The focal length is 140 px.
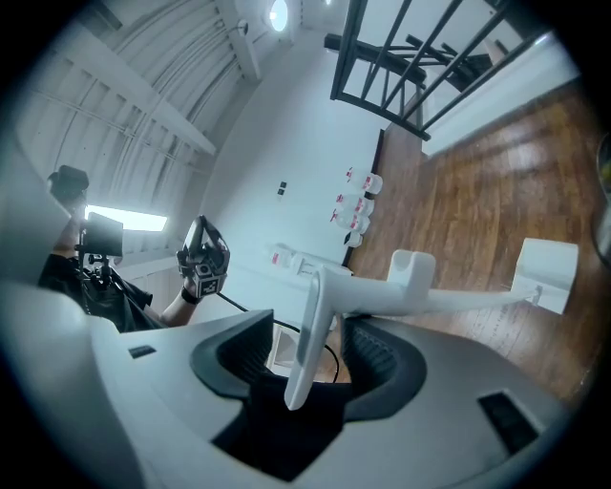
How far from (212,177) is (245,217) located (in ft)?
2.988

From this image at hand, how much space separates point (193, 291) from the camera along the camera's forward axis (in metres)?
0.296

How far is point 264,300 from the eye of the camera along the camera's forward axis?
81.24 inches

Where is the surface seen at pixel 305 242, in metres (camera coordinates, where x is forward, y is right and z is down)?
(2.156, 0.004, 0.018)

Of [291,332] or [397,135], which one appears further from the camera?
[291,332]

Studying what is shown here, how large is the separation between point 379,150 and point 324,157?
0.978m

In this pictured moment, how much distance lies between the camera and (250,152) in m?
2.005

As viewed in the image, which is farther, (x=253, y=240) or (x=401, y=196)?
(x=253, y=240)

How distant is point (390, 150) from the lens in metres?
1.665

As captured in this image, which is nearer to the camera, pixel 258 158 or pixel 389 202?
pixel 389 202

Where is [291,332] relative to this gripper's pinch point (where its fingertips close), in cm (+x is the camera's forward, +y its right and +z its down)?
(199.5, -22.0, 143.5)

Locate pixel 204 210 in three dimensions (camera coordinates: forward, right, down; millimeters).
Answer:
(2040, -1635, -492)

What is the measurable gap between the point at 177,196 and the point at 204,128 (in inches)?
47.63

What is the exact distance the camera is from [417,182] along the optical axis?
1031 millimetres

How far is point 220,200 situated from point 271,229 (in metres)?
0.972

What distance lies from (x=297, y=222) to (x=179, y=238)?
210.6 centimetres

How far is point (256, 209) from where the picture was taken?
210.0cm

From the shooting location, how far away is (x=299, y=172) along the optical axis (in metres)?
2.073

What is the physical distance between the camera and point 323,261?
2.030 m

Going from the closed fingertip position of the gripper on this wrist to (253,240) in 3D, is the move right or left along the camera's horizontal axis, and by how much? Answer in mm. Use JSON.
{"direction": "left", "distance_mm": 789}

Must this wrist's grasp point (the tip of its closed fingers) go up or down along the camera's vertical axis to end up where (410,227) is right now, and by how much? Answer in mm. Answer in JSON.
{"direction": "up", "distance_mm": 161}

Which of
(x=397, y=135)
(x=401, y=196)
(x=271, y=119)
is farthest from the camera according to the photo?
(x=271, y=119)

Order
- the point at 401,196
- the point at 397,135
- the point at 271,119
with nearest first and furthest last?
the point at 401,196 < the point at 397,135 < the point at 271,119

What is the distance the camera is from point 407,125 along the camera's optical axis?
79.3 centimetres

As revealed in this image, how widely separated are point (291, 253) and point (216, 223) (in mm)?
1313

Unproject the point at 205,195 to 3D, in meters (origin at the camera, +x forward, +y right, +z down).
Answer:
(2.021, -1.625, -0.742)

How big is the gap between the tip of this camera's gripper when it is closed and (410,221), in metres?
1.306
